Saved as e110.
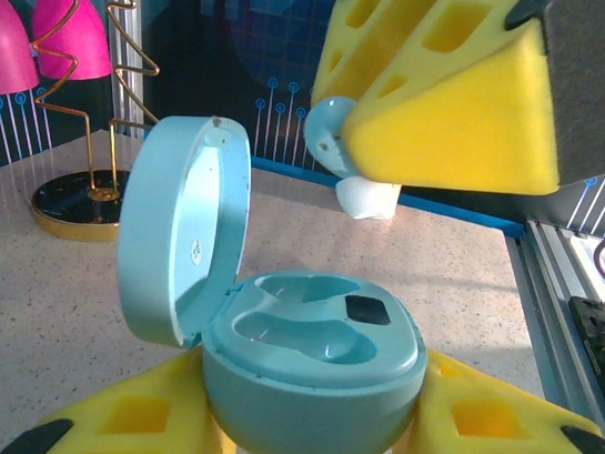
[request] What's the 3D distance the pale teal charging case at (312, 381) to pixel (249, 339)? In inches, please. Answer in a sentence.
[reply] Taking depth into account, the pale teal charging case at (312, 381) and pixel (249, 339) are 0.7 in apart.
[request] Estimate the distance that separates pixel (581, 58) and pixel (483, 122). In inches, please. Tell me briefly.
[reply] As the crow flies, pixel (581, 58) to pixel (483, 122) is 0.7 in.
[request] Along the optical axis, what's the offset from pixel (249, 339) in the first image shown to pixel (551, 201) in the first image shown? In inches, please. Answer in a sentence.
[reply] Relative to pixel (249, 339) in the first image shown, pixel (551, 201) in the first image shown is further back by 23.4 in.
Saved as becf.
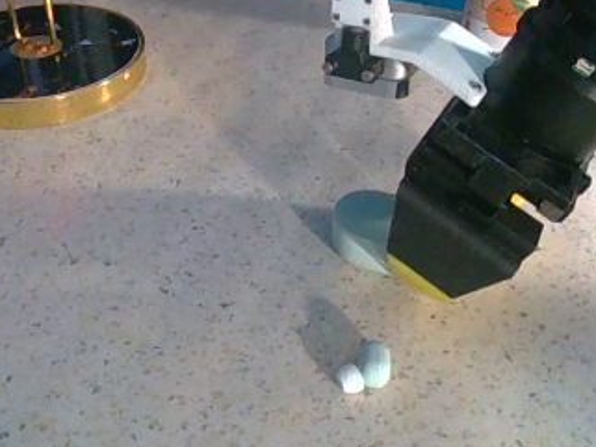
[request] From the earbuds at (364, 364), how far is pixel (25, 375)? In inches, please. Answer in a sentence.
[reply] In the real scene, the earbuds at (364, 364) and pixel (25, 375) are separated by 5.8 in, point to point.
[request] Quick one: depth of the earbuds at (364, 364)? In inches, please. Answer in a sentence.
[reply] In camera coordinates, the earbuds at (364, 364) have a depth of 12.4 in.
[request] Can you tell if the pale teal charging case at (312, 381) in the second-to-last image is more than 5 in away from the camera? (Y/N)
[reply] N
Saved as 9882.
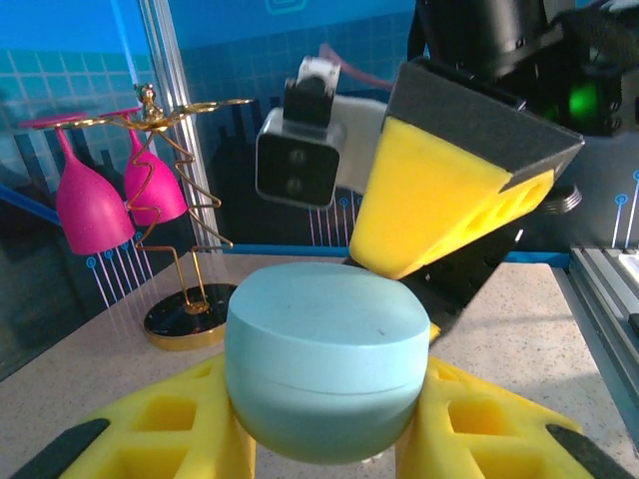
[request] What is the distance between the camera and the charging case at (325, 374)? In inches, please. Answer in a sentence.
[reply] The camera sees the charging case at (325, 374) at a depth of 2.3 in.
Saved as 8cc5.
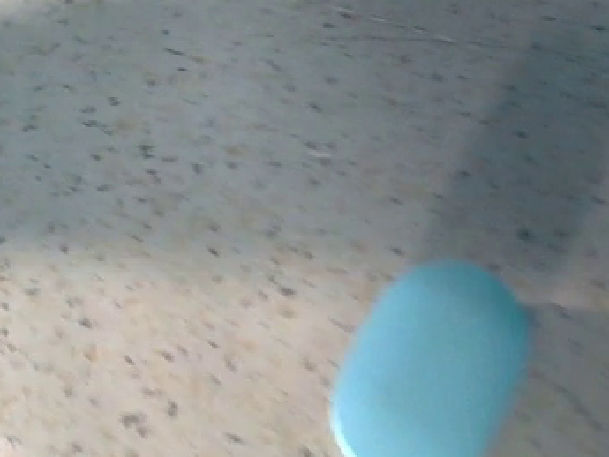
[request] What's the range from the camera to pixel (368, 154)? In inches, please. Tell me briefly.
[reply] The z-distance from the camera to pixel (368, 154) is 8.9 in.
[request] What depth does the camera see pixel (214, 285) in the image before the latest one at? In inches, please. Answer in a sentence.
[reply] The photo places pixel (214, 285) in the image before the latest one at a depth of 25.4 in.
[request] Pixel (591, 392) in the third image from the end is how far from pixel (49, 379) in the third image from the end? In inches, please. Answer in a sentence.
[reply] Going straight from pixel (49, 379) in the third image from the end to pixel (591, 392) in the third image from the end covers 9.3 in.
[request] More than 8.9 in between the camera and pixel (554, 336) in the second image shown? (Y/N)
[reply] Y
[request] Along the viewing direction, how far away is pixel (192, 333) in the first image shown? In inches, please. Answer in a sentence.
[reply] The estimated depth of pixel (192, 333) in the first image shown from the camera is 3.2 in.
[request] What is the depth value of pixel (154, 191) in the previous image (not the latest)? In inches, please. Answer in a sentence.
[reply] Relative to the camera, pixel (154, 191) in the previous image (not the latest) sits at a depth of 22.8 in.
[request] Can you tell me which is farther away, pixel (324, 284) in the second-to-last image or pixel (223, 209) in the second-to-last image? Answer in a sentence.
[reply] Of pixel (324, 284) in the second-to-last image and pixel (223, 209) in the second-to-last image, the one sitting further away is pixel (223, 209) in the second-to-last image.
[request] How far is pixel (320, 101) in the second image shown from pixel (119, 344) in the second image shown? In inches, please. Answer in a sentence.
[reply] Taking depth into account, pixel (320, 101) in the second image shown and pixel (119, 344) in the second image shown are 9.3 in apart.
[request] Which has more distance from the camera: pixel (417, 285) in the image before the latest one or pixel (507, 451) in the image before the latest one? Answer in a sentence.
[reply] Comparing how far pixel (507, 451) in the image before the latest one and pixel (417, 285) in the image before the latest one are from the camera, the farther is pixel (417, 285) in the image before the latest one.
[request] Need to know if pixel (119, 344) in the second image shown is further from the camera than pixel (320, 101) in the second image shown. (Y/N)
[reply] N
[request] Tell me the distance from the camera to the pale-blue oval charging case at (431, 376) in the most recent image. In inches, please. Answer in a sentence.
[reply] The photo places the pale-blue oval charging case at (431, 376) in the most recent image at a depth of 6.5 in.
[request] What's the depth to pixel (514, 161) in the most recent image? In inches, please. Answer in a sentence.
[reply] The distance between the camera and pixel (514, 161) in the most recent image comes out to 8.7 in.
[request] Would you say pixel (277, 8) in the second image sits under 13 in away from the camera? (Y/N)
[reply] N
